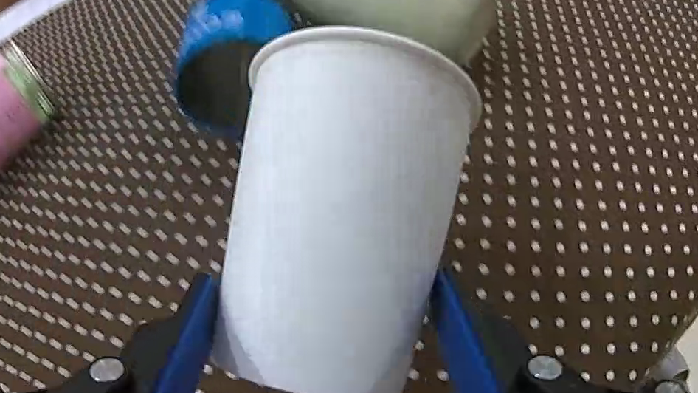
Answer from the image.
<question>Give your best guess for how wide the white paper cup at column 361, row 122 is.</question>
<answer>5.5 cm</answer>
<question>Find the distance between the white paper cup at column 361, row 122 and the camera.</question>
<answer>10.4 cm</answer>
